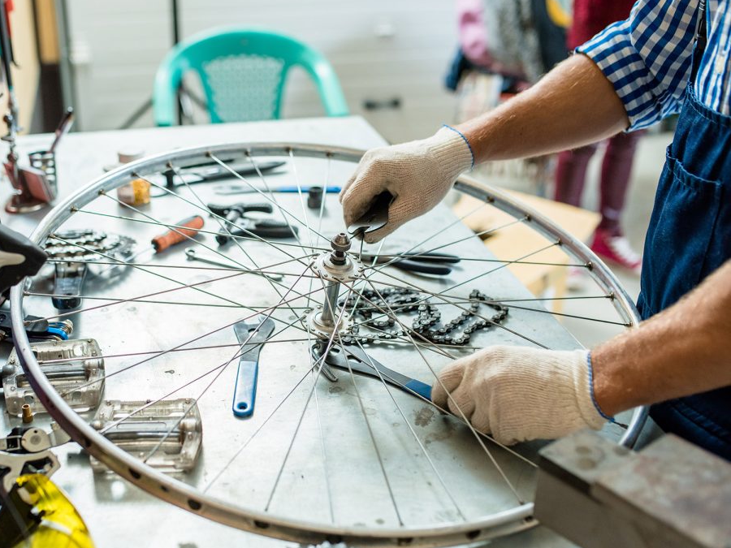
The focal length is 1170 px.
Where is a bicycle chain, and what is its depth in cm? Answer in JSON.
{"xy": [424, 321], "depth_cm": 126.5}
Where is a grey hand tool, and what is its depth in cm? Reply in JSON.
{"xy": [370, 368], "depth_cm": 119.1}
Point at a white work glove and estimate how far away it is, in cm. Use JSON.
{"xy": [521, 393], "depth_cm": 105.2}
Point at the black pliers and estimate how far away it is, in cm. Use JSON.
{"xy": [416, 262], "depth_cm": 139.7}
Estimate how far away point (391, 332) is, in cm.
125.8
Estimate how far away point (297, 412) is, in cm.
113.8
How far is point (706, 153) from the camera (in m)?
1.12
